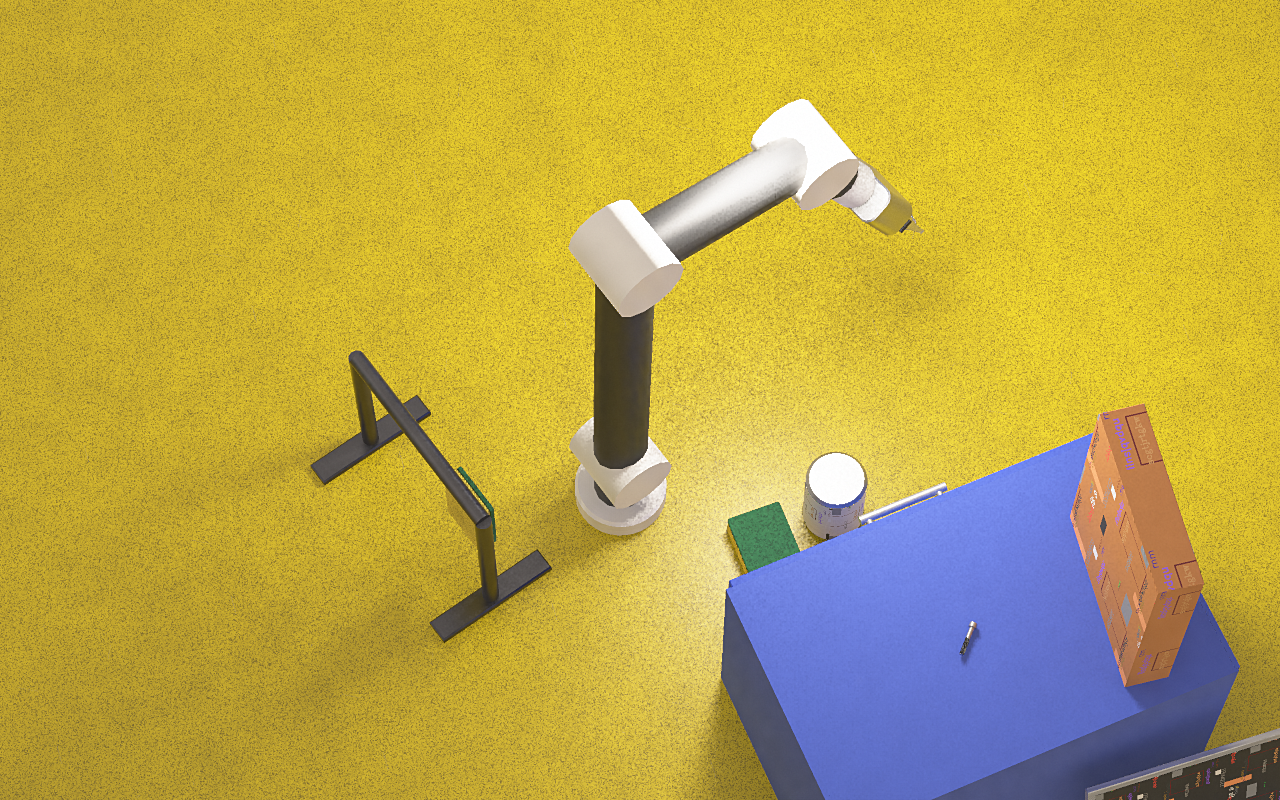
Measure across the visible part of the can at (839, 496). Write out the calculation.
Physical size ≈ 7.3 cm
Edge pixels: (804, 492), (864, 499)
Size in the image = √((864 − 804)² + (499 − 492)²) = 60 px
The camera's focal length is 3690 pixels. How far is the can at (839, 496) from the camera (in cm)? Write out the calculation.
Distance = focal length × physical size ÷ size in the image = 3690 × 7.3 ÷ 60 = 448.9 cm
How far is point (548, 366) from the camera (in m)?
4.59
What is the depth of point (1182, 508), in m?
4.51
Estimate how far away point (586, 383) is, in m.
4.58
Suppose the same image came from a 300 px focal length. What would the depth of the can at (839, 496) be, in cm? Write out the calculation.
Distance = focal length × physical size ÷ size in the image = 300 × 7.3 ÷ 60 = 36.5 cm
